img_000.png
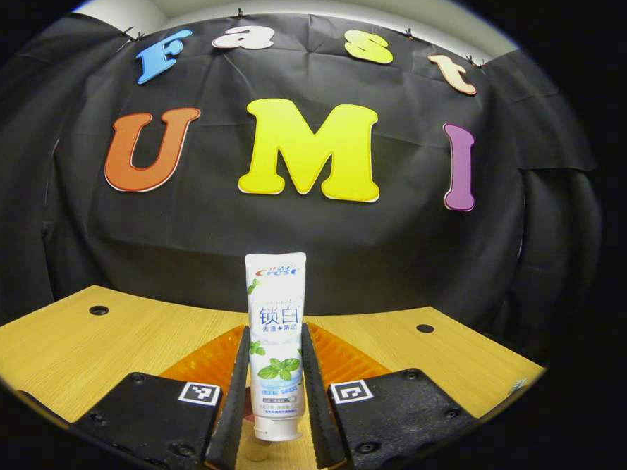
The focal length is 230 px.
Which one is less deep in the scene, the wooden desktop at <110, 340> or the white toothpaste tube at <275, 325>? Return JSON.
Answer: {"value": "white toothpaste tube"}
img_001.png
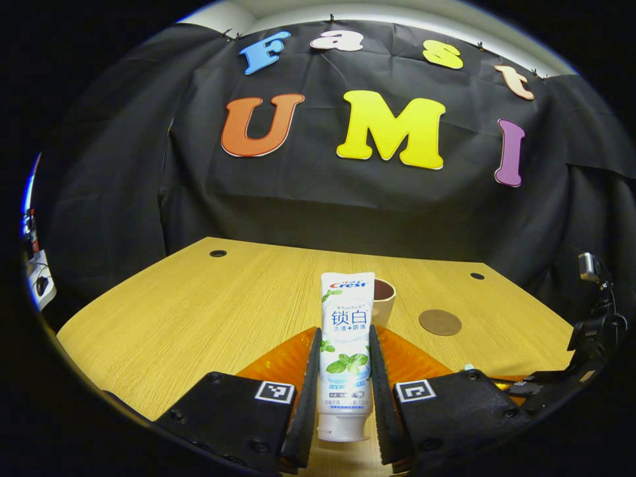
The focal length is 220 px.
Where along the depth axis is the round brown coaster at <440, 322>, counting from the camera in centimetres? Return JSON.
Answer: {"value_cm": 30.3}
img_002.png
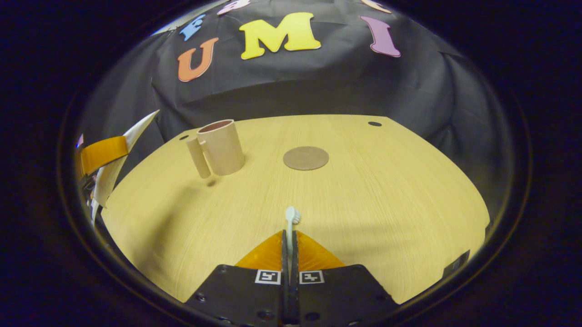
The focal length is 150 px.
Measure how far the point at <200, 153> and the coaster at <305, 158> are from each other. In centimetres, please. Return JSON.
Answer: {"value_cm": 20.1}
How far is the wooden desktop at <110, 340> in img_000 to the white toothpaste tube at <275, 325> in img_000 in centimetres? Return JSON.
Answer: {"value_cm": 37.5}
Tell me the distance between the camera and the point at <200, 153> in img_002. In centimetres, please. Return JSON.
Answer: {"value_cm": 20.7}
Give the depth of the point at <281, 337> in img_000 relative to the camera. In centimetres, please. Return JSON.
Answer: {"value_cm": 11.5}
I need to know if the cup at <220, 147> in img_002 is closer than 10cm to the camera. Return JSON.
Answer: {"value": false}
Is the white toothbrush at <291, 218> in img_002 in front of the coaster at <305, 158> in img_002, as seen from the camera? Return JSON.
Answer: {"value": true}
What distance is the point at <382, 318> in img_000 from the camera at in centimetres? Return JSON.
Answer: {"value_cm": 51.9}
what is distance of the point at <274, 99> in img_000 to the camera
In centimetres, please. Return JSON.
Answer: {"value_cm": 47.2}
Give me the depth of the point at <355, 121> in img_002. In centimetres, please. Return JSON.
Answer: {"value_cm": 50.6}
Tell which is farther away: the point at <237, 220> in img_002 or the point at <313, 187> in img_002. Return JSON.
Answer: {"value": "point at <313, 187> in img_002"}
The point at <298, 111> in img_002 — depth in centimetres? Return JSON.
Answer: {"value_cm": 62.5}
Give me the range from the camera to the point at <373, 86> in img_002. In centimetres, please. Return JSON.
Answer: {"value_cm": 46.6}
